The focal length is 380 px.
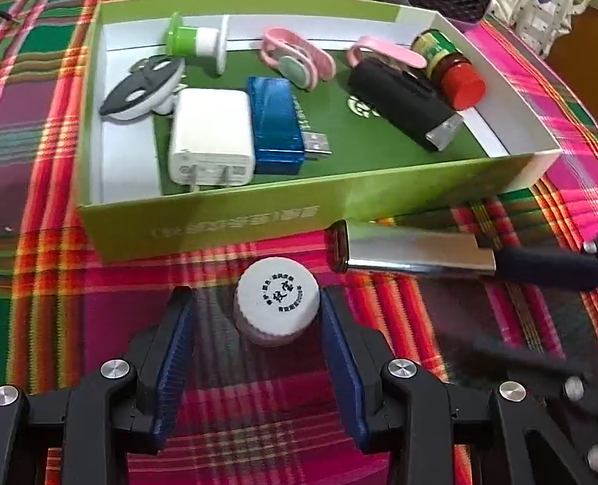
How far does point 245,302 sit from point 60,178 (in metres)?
0.10

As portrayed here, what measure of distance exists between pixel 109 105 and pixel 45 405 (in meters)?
0.13

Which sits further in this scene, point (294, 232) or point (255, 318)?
point (294, 232)

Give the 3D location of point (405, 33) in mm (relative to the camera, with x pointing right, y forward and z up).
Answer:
(84, 244, 152)

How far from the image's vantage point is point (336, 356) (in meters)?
0.10

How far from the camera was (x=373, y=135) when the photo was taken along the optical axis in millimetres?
190

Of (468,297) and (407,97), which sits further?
(407,97)

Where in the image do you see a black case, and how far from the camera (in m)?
[403, 104], 0.187 m

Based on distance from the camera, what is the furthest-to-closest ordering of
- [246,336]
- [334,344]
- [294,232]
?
[294,232], [246,336], [334,344]

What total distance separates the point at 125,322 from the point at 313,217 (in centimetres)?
7.7

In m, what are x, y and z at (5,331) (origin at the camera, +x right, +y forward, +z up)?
(-0.101, 0.102, -0.035)

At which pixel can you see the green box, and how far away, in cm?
(317, 199), 13.0 cm

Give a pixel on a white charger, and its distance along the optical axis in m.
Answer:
[212, 138], 0.139 m

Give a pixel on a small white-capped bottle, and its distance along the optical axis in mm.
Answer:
(277, 310), 116 mm

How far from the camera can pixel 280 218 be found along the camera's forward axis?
0.436 feet

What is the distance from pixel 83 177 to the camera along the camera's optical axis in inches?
4.14

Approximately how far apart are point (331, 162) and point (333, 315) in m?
0.09

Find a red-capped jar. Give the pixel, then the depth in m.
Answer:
(449, 64), 0.207 m

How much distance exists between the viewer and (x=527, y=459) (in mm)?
54

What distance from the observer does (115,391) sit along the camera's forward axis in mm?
71

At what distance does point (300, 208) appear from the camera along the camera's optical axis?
0.13 meters

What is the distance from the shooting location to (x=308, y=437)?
0.11 meters
